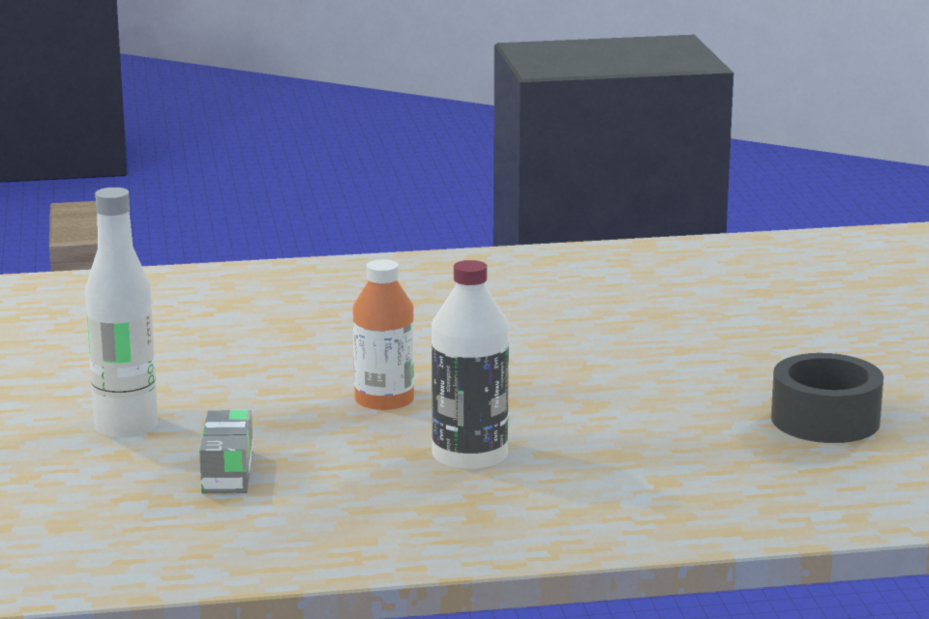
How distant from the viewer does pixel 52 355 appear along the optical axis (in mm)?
2254

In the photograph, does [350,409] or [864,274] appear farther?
[864,274]

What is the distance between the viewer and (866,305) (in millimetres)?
2384

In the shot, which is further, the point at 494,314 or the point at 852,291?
the point at 852,291

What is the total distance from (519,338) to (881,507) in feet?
1.62

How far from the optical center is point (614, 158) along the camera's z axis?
3.28 metres

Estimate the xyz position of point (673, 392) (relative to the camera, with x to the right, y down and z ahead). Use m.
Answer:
(0.204, 0.081, 2.169)

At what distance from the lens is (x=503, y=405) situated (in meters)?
2.00

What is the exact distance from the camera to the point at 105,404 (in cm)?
206.2

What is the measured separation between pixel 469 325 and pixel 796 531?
337 mm

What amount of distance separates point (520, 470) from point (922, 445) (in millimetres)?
378

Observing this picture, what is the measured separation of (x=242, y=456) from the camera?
1948 millimetres

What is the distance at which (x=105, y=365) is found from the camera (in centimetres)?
204.6

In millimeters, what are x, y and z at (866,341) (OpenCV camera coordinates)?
(415, 33, 2288)

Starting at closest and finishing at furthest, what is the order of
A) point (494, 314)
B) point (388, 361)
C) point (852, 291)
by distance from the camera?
point (494, 314), point (388, 361), point (852, 291)

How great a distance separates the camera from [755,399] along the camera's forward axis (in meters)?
2.15

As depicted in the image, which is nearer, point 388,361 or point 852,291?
point 388,361

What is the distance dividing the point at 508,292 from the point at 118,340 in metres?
0.53

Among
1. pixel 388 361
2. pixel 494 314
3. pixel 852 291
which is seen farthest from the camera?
pixel 852 291

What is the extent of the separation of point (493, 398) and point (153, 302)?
54.7 cm

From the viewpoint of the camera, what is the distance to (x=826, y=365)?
2.13 metres

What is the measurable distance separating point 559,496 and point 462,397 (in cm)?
12.5

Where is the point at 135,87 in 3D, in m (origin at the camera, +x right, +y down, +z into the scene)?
(-0.820, -0.554, 5.529)
